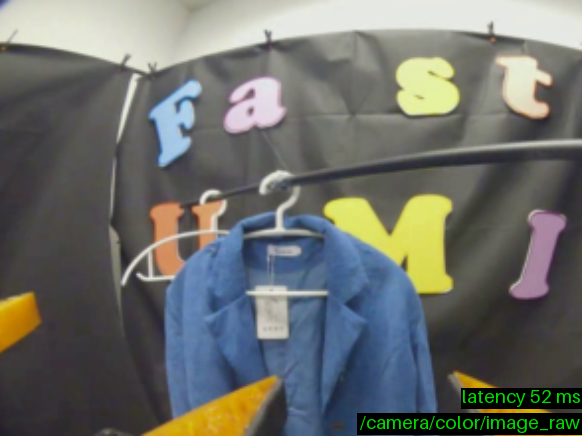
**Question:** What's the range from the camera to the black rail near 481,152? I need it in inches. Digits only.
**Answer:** 9.2

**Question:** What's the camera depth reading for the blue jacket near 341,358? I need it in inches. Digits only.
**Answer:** 15.4

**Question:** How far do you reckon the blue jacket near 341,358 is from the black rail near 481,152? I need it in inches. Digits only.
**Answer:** 13.4

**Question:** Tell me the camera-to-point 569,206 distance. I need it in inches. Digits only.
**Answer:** 26.3

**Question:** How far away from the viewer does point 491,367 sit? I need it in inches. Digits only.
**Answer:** 29.5

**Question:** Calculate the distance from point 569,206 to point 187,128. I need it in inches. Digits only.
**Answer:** 51.3

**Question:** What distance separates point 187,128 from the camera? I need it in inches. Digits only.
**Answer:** 43.4

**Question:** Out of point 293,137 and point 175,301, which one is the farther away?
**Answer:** point 293,137

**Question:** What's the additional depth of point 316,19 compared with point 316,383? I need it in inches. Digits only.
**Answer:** 25.4

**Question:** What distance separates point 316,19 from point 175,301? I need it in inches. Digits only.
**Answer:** 50.5

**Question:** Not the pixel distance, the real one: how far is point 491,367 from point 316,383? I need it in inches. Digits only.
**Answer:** 27.2

